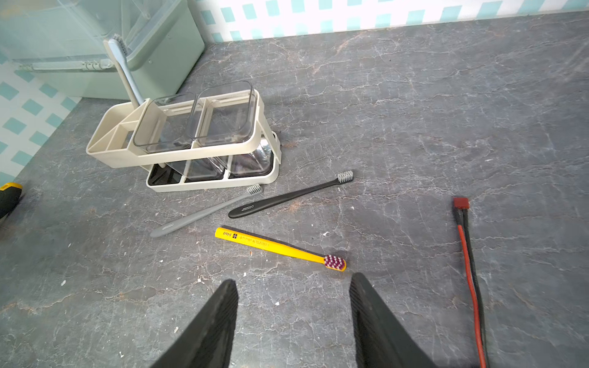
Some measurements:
lateral correction for the yellow toothbrush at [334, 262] ... Right.
distance, fingertips to the grey brush at [254, 189] ... 22 cm.
the yellow toothbrush approach-axis distance ahead of gripper ... 11 cm.
